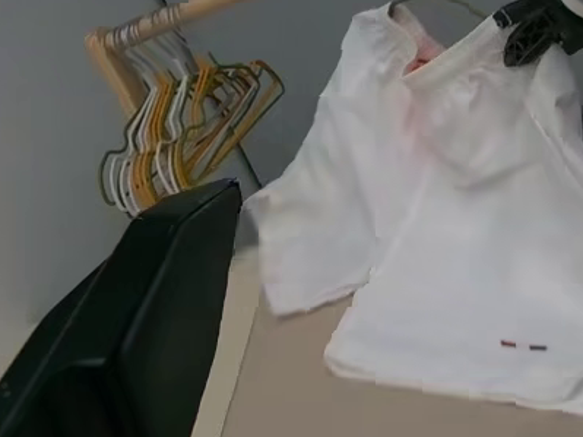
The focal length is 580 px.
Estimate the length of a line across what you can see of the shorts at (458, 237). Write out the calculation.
True size ≈ 28.6 cm
Endpoints: (435, 392), (492, 16)
Size in pixels = sqrt((492 - 435)^2 + (392 - 16)^2) = 380 px
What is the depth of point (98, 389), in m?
0.060
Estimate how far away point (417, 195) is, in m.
0.523
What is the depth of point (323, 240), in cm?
55.5
